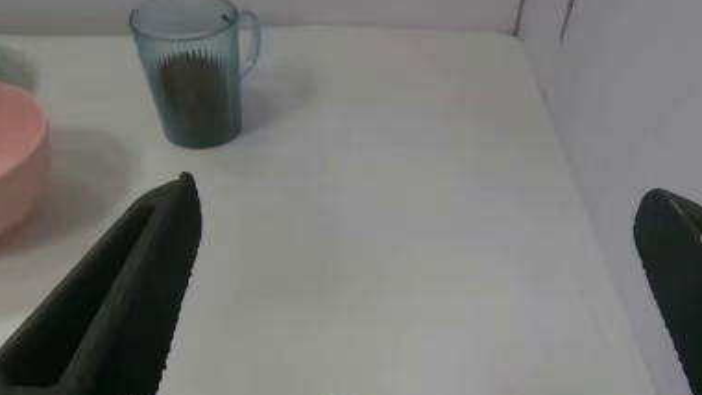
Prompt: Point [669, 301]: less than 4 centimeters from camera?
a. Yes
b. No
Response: b

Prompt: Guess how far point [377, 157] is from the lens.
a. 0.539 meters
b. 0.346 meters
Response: a

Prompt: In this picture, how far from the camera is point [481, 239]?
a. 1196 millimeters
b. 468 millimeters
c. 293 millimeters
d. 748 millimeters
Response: b

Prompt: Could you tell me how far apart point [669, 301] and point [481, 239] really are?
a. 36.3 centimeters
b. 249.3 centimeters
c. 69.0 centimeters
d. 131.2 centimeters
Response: a

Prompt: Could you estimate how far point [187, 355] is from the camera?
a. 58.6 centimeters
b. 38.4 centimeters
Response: b

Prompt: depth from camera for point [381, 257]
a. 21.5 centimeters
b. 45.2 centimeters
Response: b

